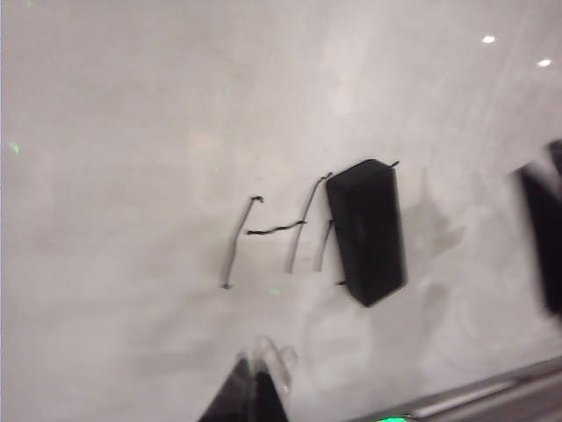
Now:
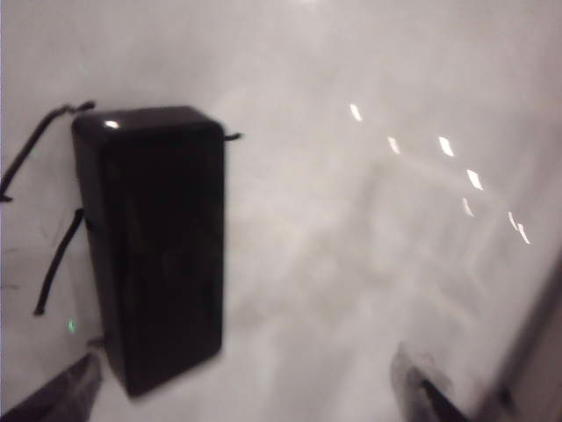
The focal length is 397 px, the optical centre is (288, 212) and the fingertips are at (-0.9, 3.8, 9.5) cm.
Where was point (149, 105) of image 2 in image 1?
[353, 164]
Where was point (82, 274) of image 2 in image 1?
[333, 250]
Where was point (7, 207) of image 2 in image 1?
[305, 225]
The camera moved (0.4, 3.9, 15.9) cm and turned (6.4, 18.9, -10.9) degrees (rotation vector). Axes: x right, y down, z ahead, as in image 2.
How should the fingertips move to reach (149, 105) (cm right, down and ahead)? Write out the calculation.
In image 1: (353, 164)
Lens distortion: small
Corrected for the turn = (353, 164) rotated by (-6.4, -18.9, 10.9) degrees = (225, 209)
Parallax in y = 209 − 105 = 104 px
Pixels from centre = 209 − 212 = -3 px
Depth = (focal length × move down − pixels from centre × move ahead) ÷ parallax = (397 × 3.9 − (-3) × 15.9) ÷ 104 = (1548.3 − (-47.7)) ÷ 104 = 1596 ÷ 104 = 15.3 cm
Right of the camera = (x − centre x) × depth ÷ focal length = (149 − 288) × 15.3 ÷ 397 = -5.4 cm
Down from the camera = (y − centre y) × depth ÷ focal length = (105 − 212) × 15.3 ÷ 397 = -4.1 cm
Offset = (right, down, depth) − fingertips = (-5.4, -4.1, 15.3) − (-0.9, 3.8, 9.5) = (-4.5, -7.9, 5.8) cm
Between the fingers? no
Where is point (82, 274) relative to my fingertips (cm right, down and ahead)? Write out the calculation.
In image 1: (333, 250)
Lens distortion: small
Corrected for the turn = (333, 250) rotated by (-6.4, -18.9, 10.9) degrees = (188, 292)
Parallax in x = 188 − 82 = 106 px
Pixels from centre = 188 − 288 = -100 px
Depth = (focal length × move right − pixels from centre × move ahead) ÷ parallax = (397 × 0.4 − (-100) × 15.9) ÷ 106 = (158.8 − (-1590)) ÷ 106 = 1748.8 ÷ 106 = 16.5 cm
Right of the camera = (x − centre x) × depth ÷ focal length = (82 − 288) × 16.5 ÷ 397 = -8.6 cm
Down from the camera = (y − centre y) × depth ÷ focal length = (274 − 212) × 16.5 ÷ 397 = 2.6 cm
Offset = (right, down, depth) − fingertips = (-8.6, 2.6, 16.5) − (-0.9, 3.8, 9.5) = (-7.7, -1.2, 7.0) cm
Between the fingers? no
